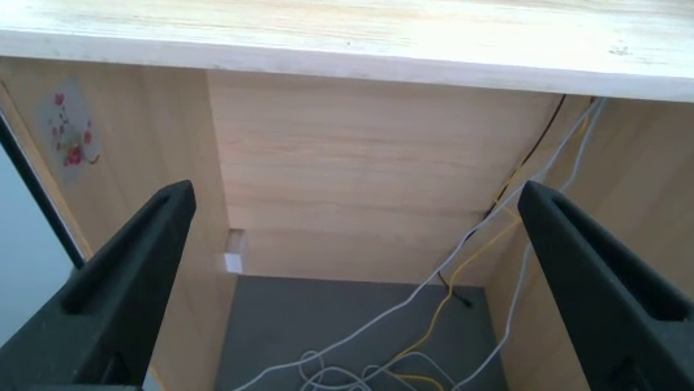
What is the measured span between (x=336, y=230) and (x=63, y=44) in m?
0.835

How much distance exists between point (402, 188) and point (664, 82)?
67.9 cm

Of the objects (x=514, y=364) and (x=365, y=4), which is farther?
(x=514, y=364)

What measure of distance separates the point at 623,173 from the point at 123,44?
0.775 meters

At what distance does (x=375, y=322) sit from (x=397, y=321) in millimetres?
60

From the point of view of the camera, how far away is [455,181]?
0.970m

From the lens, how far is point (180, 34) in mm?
287

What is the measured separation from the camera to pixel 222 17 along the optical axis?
30.6cm

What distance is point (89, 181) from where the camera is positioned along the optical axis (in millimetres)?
451

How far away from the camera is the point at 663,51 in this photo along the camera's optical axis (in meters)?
0.336

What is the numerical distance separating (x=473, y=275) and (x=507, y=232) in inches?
7.28

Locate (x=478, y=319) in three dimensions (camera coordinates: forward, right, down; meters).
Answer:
(1.174, 0.354, 0.340)

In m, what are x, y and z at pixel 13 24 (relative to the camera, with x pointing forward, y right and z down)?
(0.283, -0.223, -0.115)

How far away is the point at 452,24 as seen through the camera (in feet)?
1.118

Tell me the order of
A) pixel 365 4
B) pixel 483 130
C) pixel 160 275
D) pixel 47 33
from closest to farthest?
pixel 160 275 → pixel 47 33 → pixel 365 4 → pixel 483 130

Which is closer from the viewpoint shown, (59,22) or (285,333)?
(59,22)

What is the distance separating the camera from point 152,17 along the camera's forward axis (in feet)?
0.983

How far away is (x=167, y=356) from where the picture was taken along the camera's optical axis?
69.0 centimetres

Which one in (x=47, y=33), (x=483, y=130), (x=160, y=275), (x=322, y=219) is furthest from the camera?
(x=322, y=219)

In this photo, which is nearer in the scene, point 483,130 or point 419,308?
point 483,130

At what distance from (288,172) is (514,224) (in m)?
0.568

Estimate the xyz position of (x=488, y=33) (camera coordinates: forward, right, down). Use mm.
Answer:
(334, 106, -121)

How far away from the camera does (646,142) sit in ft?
2.311
